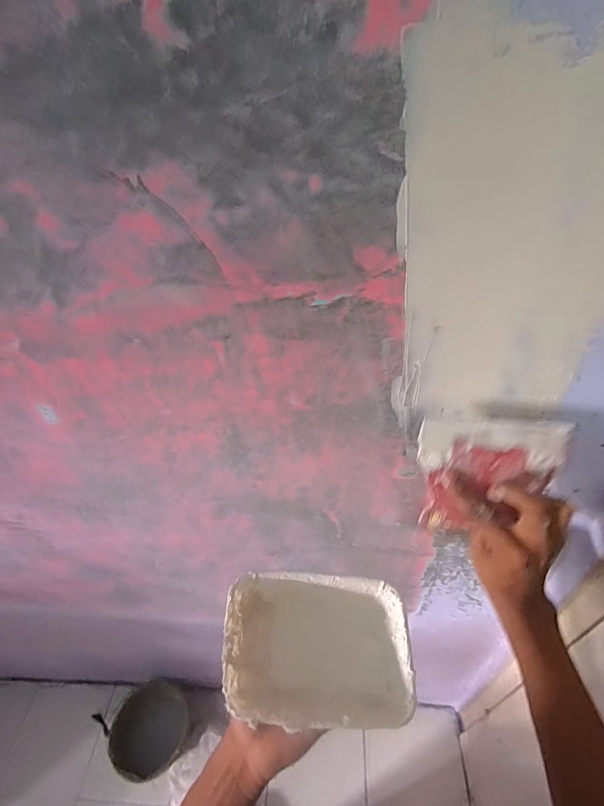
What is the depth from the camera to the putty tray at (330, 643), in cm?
39.1
